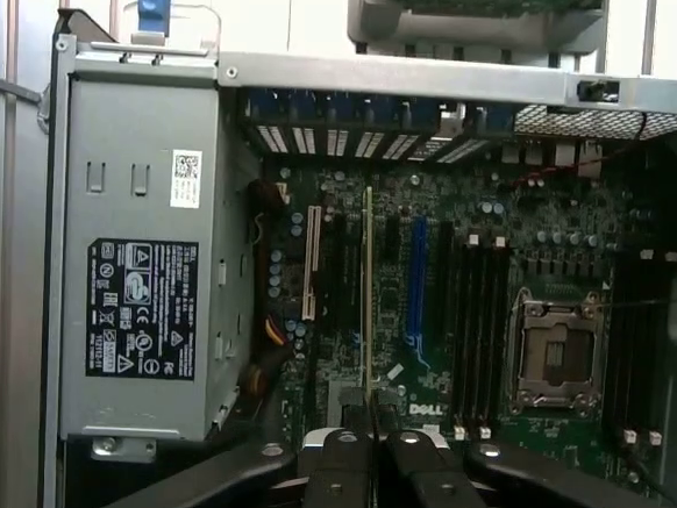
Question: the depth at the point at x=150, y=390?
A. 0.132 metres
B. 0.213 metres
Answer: B. 0.213 metres

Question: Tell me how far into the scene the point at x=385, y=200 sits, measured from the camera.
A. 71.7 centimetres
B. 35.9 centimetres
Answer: B. 35.9 centimetres

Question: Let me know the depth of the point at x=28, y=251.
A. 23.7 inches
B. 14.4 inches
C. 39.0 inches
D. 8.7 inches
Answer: B. 14.4 inches

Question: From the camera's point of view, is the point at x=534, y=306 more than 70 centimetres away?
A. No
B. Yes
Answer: A. No

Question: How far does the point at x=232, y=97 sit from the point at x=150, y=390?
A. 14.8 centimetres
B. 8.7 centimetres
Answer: A. 14.8 centimetres

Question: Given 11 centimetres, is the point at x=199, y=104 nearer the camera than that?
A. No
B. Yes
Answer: A. No

